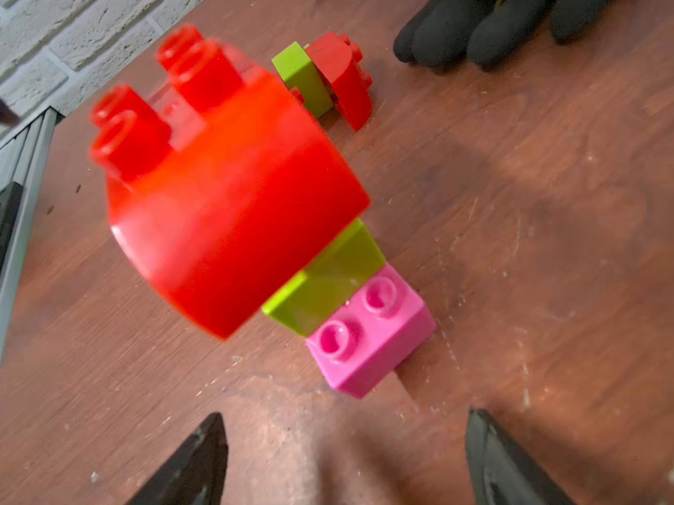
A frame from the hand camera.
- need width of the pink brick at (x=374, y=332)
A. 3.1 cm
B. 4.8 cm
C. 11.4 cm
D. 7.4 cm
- A. 3.1 cm
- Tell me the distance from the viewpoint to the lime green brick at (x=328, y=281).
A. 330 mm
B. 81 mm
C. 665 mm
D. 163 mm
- B. 81 mm
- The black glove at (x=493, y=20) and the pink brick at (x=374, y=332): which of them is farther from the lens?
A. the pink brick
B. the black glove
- B. the black glove
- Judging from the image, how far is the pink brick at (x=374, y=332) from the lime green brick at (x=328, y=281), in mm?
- 17 mm
